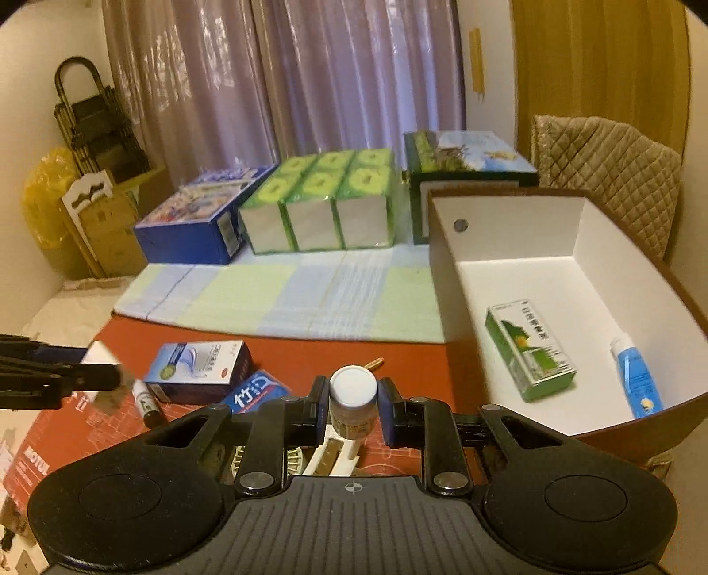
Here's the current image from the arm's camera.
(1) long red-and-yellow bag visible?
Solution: no
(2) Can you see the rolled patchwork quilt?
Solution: no
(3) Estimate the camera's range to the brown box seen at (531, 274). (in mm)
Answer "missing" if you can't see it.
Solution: 417 millimeters
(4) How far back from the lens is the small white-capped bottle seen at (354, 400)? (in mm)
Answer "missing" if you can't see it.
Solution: 125 millimeters
